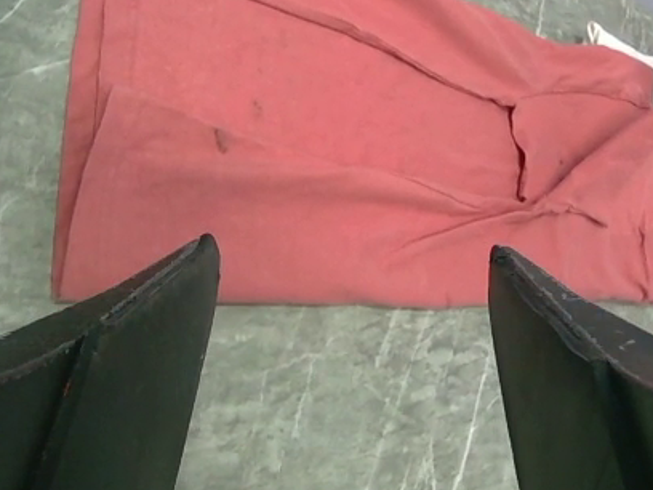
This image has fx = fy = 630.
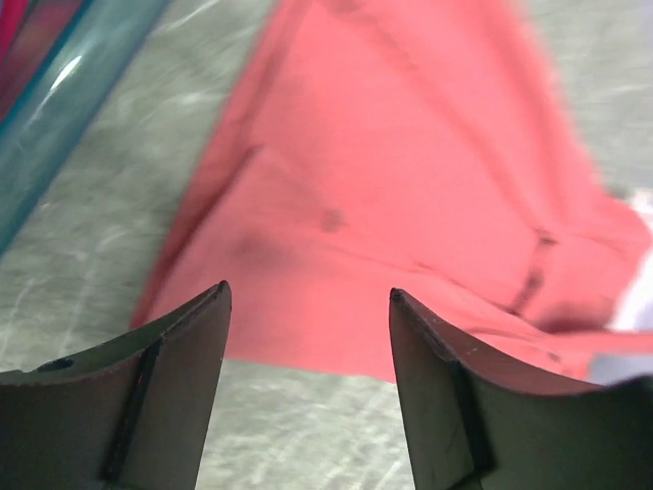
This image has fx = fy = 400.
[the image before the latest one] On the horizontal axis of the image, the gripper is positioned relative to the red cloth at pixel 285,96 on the right.
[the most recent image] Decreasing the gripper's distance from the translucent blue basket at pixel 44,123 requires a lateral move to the left.
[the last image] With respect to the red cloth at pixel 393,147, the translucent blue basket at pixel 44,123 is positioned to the left in the frame.
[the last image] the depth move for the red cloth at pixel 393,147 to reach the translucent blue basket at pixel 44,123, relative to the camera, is closer
